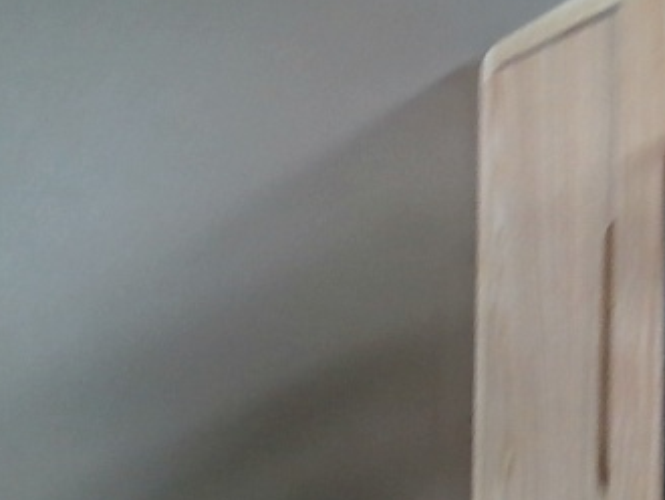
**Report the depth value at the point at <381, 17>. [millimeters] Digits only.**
468

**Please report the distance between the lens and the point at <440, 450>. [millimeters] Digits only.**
473

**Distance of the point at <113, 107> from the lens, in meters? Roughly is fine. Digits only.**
0.43

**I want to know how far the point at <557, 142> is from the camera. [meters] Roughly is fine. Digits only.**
0.38

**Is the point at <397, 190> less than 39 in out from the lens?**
yes

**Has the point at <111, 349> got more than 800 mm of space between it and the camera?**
no

